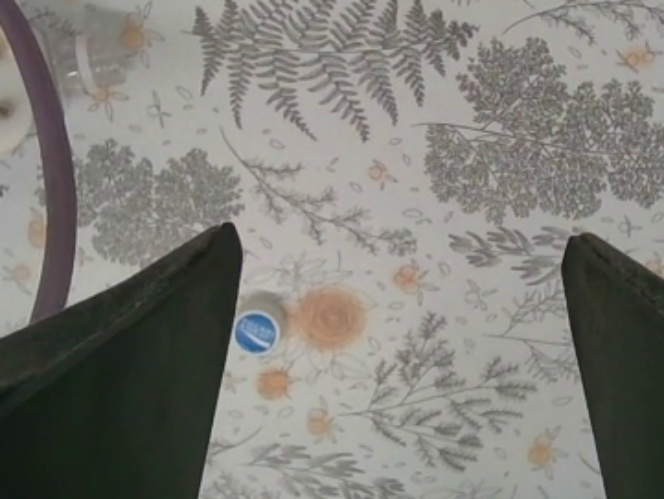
<question>Assuming the gripper stays put, which way should the loose blue cap seen at 258,328 be moved to align with it? Answer left or right.</question>
<answer>right</answer>
<question>Would the fingertips go beyond being level with the loose blue cap seen at 258,328 if the gripper moved 260mm the way it points? Yes or no?</question>
<answer>yes</answer>
